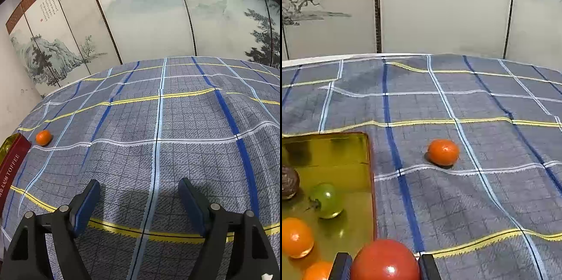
The red tomato at 385,273 appears at a camera distance of 8.9 centimeters.
The point at 432,112 appears at a camera distance of 44.1 centimeters.
The point at 381,33 appears at a camera distance of 95.6 centimeters.
